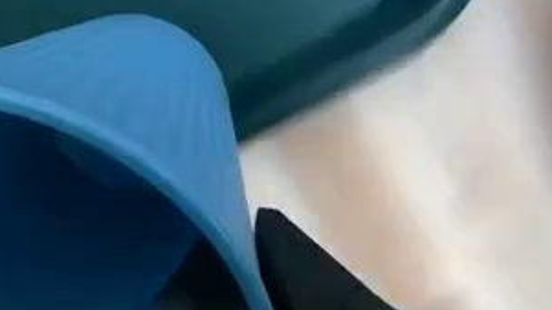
Tell me the distance from the viewpoint to the point at [369, 200]. No need to be exact.
Answer:
About 253 mm.
Camera distance of the point at [518, 132]? No need to be exact.
Answer:
About 252 mm.
Which is at a greater distance from the camera, the point at [50, 252] or the point at [382, 145]?
Answer:
The point at [382, 145].
Need depth of the point at [338, 301] from the camera. No need to be exact.
Answer:
About 73 mm.
